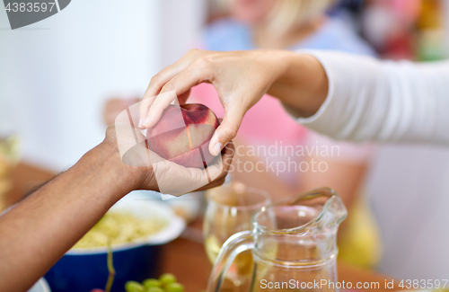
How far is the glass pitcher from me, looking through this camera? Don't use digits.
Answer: fifty-seven centimetres
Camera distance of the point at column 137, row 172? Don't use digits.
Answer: fifty-one centimetres
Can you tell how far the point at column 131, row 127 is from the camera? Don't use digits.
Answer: fifty-four centimetres
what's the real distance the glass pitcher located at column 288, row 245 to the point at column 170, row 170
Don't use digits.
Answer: sixteen centimetres
